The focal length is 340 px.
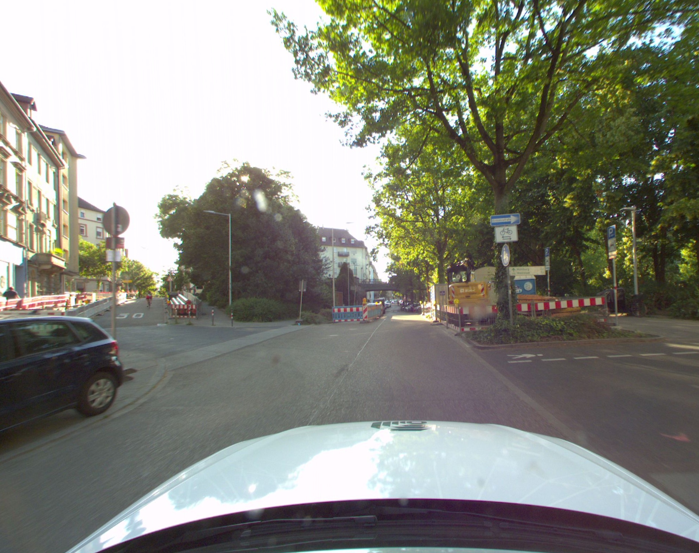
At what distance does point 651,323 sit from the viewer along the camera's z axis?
1038cm

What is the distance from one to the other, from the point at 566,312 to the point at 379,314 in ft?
63.8

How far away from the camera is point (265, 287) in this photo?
2721cm

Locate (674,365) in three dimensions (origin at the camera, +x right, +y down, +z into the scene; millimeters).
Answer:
(5860, 1584, 5366)

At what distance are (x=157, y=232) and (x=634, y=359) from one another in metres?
58.2

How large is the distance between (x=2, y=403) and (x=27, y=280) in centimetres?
3679

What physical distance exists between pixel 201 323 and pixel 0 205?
19.2m

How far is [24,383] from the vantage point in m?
4.29

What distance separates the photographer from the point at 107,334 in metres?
5.60

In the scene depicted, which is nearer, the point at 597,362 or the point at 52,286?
the point at 597,362

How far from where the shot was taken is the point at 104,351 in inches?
213

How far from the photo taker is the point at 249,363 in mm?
8646

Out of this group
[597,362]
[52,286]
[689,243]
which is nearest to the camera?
[597,362]

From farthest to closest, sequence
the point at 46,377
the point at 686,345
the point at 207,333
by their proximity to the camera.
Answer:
the point at 207,333 > the point at 686,345 > the point at 46,377

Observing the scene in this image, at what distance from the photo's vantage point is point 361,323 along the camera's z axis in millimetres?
20624

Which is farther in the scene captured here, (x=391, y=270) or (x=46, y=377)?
(x=391, y=270)

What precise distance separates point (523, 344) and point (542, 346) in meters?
0.46

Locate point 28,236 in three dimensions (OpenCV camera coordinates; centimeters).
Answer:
(-2728, -331, 3356)

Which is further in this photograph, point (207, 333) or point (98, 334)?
point (207, 333)

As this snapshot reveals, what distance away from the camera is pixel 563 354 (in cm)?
707

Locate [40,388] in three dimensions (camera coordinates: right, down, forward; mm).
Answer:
(-3636, 1331, 4554)

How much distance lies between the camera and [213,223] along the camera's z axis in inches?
1088

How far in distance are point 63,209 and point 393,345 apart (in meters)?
51.6
